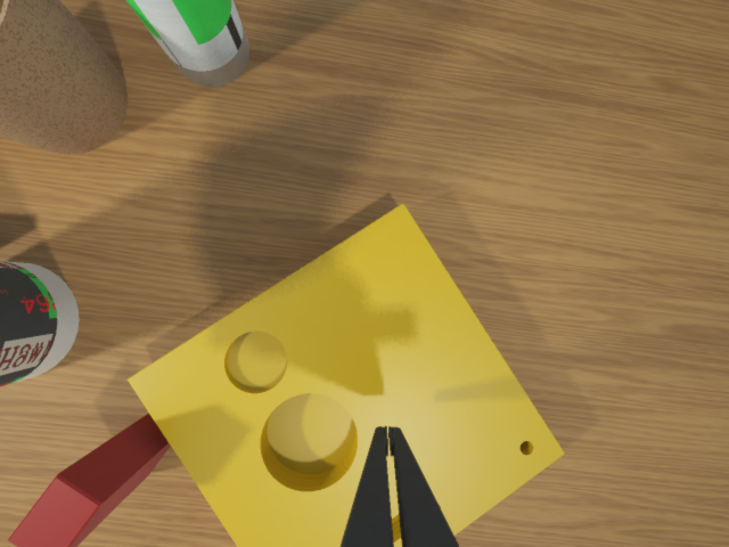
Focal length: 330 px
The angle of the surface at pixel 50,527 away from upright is 90°.
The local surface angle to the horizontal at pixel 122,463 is 90°.
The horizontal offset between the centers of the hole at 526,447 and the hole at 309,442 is 12.0cm.
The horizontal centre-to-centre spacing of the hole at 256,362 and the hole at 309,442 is 5.1cm.
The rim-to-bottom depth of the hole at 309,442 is 1.7cm.
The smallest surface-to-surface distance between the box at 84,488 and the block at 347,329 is 0.7cm.
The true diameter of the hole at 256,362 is 3.3cm.
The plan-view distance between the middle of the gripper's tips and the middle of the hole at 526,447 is 8.4cm.
